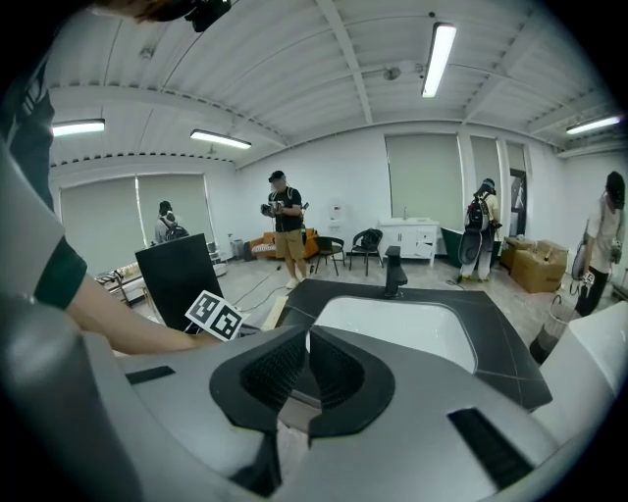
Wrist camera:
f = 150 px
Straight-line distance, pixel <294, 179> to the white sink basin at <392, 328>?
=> I get 3.50 metres.
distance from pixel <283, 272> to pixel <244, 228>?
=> Roughly 2.33 metres in a straight line.
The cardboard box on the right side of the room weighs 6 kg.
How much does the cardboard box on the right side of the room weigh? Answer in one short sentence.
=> The cardboard box weighs 6 kg.
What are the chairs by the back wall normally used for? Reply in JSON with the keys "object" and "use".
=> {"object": "chair", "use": "sitting on"}
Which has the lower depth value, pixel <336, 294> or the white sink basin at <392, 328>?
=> The white sink basin at <392, 328>, by the look of it.
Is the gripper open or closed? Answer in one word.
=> Closed
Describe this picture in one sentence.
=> A fisheye view over a grey gripper with black jaws shows a dark countertop with a white basin in a white-walled room, where several people are standing near chairs, a white cabinet and cardboard boxes.
